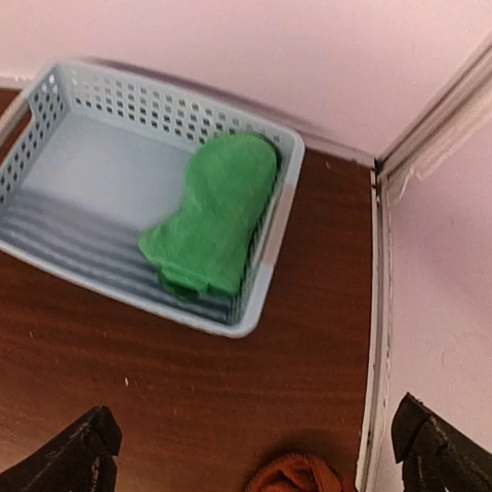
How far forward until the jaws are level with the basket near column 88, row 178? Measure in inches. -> Close to 11 inches.
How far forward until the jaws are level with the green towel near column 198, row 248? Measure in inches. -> Close to 8 inches.
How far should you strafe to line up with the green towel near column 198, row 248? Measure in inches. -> 2 inches to the left to line up with the green towel near column 198, row 248.
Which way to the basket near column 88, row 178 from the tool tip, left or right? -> The answer is left.
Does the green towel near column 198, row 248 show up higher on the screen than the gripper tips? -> Yes.
